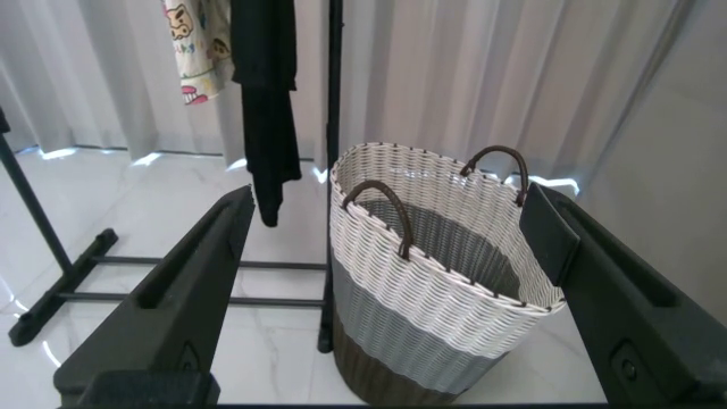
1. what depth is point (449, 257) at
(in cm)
88.1 centimetres from the camera.
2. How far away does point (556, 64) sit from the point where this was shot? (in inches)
About 56.0 inches.
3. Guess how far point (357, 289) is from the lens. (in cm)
Depth: 66.4 centimetres.
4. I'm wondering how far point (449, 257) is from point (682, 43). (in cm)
Roughly 99.9 centimetres in a straight line.
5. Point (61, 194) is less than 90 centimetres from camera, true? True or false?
false
